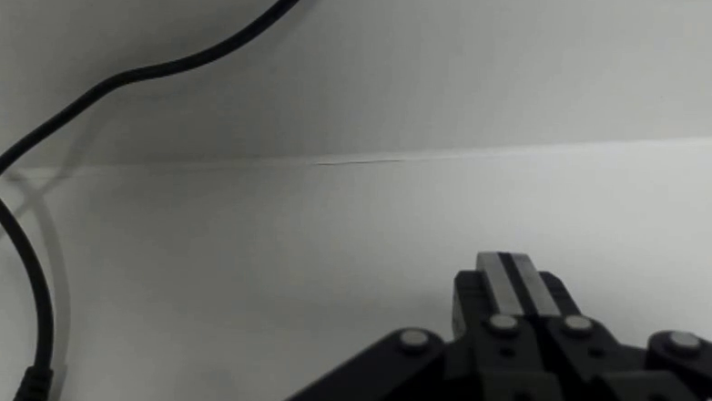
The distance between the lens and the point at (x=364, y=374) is 0.109 m.
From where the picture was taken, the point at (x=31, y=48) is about 0.345 m away.
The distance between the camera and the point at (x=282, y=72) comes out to 0.355 m.
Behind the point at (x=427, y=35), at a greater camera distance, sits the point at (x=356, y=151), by 0.059 m.
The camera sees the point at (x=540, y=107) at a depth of 0.370 m.
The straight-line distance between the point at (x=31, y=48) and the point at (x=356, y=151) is 0.188 m.
